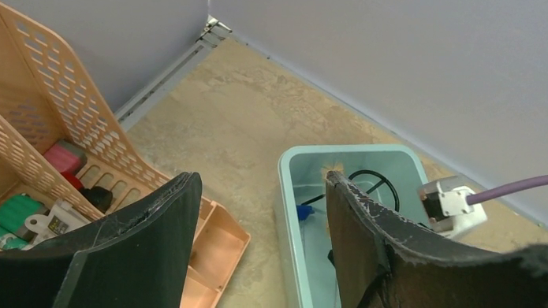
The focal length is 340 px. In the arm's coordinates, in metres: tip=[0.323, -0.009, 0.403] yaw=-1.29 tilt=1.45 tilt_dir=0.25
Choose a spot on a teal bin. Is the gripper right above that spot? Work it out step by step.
Teal bin: at (392, 160)
Spot straight below the gripper: (200, 299)
Offset right in the image ~ 0.249 m
Offset up in the image ~ 0.178 m
Image right, in the arm's axes = (cos(yaw), sin(yaw)) = (cos(-1.29), sin(-1.29)) = (0.277, -0.961)
Image up, in the arm's axes = (-sin(yaw), cos(yaw)) = (0.961, 0.277)
Move = offset right * image right + offset up * image up = 0.249 * (0.277, -0.961) + 0.178 * (0.961, 0.277) = (0.240, -0.190) m
Target = tip + move = (0.323, -0.009) + (0.240, -0.190) = (0.563, -0.199) m
Length of the move = sqrt(0.240**2 + (-0.190)**2) = 0.306 m
Lined up (within 0.02 m)? 0.306 >= 0.02, so no
